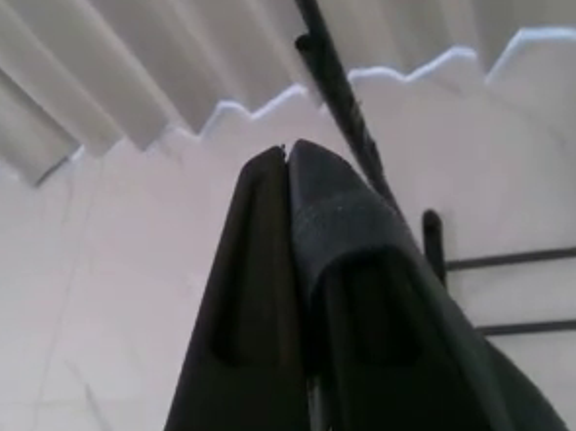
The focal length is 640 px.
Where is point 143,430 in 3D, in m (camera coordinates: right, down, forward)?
(-0.311, 0.460, 1.353)

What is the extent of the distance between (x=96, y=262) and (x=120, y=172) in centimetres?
28.5

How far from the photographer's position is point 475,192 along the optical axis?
1362 mm

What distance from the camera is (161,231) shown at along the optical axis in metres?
1.624

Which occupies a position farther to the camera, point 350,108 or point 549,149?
point 549,149

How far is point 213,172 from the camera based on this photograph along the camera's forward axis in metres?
1.659

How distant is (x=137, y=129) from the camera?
1.763 metres

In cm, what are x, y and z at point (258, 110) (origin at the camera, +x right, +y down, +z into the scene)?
(-8.2, -28.6, 170.7)

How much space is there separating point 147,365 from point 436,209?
2.393 ft

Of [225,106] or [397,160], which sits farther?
[225,106]

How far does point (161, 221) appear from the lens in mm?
1640

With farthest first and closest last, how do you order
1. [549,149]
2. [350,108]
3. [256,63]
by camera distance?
[256,63] → [549,149] → [350,108]

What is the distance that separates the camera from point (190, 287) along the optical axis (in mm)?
1495

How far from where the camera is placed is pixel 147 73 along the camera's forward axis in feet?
5.175

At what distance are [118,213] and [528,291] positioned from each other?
1.045 meters

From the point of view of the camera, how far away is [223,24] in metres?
1.488

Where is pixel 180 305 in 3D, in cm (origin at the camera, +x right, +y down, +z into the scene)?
(-25.5, 21.2, 148.8)

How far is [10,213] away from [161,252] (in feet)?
1.982

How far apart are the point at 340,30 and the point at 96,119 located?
0.727m

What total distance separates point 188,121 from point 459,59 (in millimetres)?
717

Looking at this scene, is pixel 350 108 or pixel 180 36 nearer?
pixel 350 108

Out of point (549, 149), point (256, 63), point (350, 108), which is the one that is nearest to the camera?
point (350, 108)

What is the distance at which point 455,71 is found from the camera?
1.532 metres
